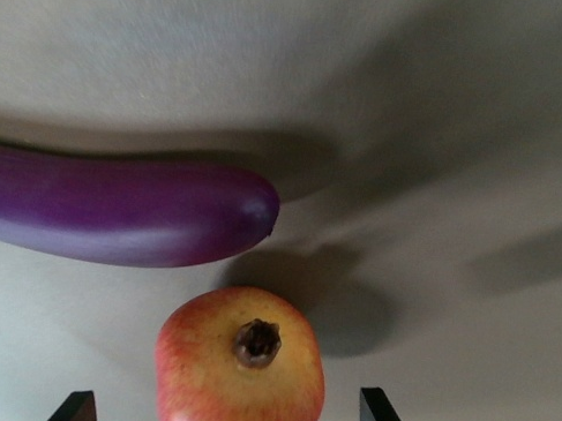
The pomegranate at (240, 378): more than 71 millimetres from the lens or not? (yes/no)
yes
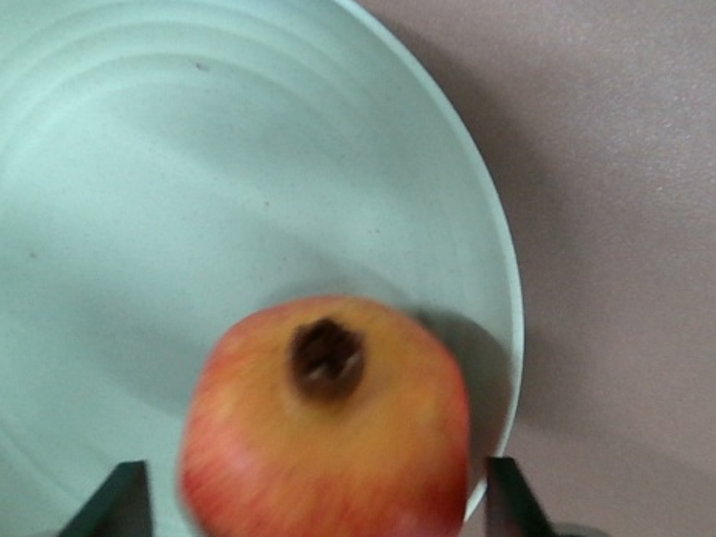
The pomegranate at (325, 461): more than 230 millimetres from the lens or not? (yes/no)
no
